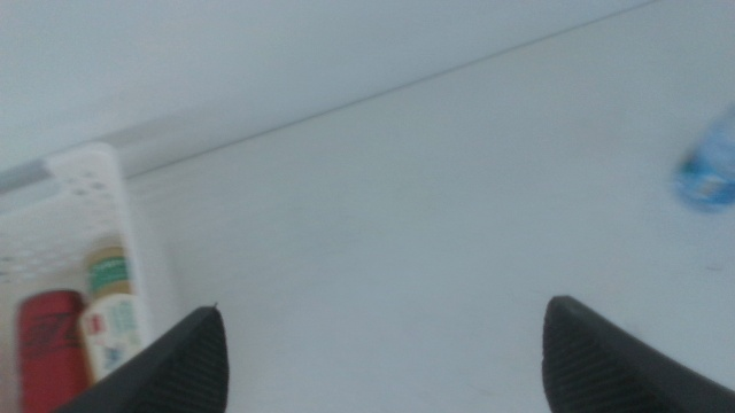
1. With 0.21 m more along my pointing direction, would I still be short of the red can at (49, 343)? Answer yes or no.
Yes.
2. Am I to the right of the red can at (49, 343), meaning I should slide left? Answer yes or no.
Yes.
